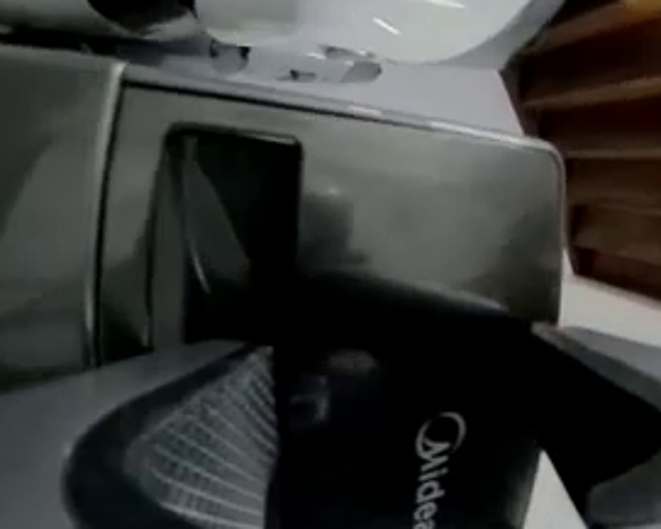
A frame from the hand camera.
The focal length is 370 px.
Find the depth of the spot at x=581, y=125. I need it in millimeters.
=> 1279mm
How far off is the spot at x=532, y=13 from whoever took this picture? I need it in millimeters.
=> 275mm
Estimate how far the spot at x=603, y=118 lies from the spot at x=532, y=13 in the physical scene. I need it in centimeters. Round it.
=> 131cm
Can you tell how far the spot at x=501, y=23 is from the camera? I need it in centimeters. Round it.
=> 28cm
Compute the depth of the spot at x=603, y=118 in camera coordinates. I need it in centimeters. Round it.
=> 116cm
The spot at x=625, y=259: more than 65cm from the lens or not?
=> Yep
